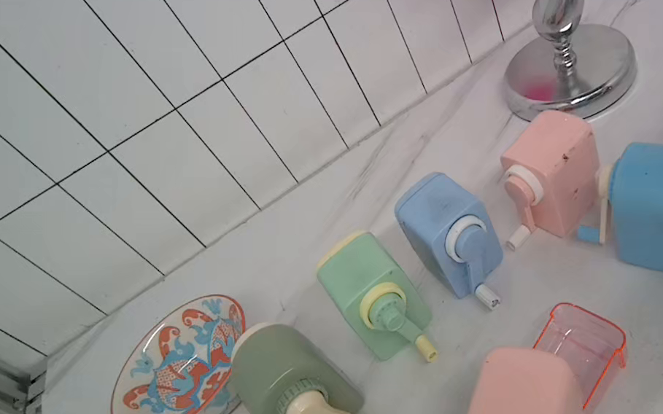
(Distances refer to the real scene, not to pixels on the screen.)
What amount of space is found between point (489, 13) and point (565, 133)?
34.1 cm

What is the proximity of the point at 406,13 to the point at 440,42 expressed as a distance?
0.059m

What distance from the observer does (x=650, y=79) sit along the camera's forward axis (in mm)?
443

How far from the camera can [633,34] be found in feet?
1.644

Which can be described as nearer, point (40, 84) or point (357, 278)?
point (357, 278)

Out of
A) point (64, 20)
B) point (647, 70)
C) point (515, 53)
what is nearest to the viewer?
point (647, 70)

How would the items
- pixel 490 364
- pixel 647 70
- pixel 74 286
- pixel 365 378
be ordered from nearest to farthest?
pixel 490 364 < pixel 365 378 < pixel 647 70 < pixel 74 286

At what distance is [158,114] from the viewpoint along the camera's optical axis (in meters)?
0.585

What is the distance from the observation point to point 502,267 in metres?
0.391

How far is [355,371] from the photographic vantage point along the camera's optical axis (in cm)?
40.2

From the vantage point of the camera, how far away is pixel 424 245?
0.364m

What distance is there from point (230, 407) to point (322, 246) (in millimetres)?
164

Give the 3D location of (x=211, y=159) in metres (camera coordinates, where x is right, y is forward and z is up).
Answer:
(-0.126, 0.620, 0.049)

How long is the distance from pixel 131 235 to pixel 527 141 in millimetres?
463

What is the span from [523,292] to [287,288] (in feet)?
0.782

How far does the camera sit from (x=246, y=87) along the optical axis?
59.5 cm

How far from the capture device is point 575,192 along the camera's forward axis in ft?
1.190

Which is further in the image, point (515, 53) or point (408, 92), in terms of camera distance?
point (408, 92)

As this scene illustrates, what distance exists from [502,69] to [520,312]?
0.328 m

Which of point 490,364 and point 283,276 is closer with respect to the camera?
point 490,364

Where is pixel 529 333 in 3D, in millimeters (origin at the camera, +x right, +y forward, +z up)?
(148, 341, -89)

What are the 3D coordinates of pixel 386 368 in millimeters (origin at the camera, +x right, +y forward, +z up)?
(46, 388, -121)

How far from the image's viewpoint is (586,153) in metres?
0.352
